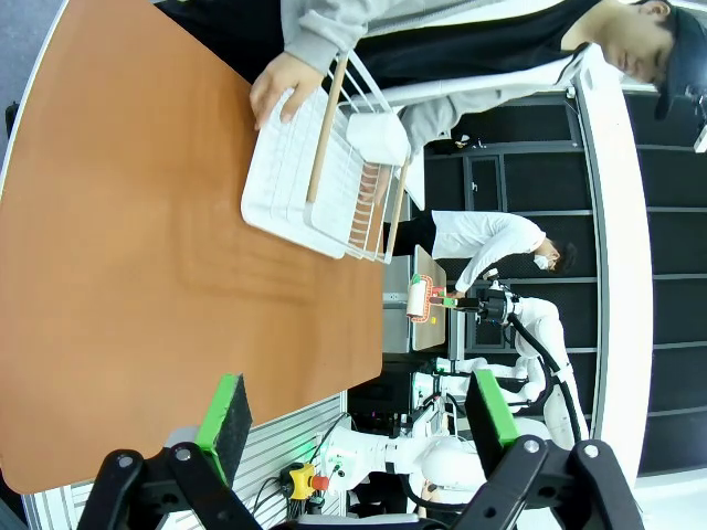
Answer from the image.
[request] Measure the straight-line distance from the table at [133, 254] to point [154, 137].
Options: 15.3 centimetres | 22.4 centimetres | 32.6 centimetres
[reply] 15.3 centimetres
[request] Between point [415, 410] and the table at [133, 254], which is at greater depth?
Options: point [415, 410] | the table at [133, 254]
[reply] point [415, 410]
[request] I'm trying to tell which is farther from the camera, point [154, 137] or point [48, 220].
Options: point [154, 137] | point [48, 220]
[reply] point [154, 137]
